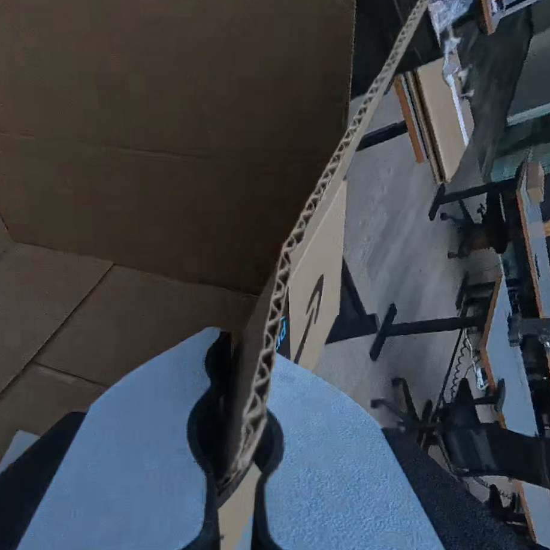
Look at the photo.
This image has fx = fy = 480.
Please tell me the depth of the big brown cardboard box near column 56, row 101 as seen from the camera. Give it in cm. about 31.2cm
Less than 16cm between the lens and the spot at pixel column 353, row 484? yes
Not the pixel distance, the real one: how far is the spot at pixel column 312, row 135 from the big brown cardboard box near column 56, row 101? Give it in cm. about 16.4cm
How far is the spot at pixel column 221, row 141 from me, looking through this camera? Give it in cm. about 28.1cm
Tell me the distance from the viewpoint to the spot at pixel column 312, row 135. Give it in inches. about 10.1in
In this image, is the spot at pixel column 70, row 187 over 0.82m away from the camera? no
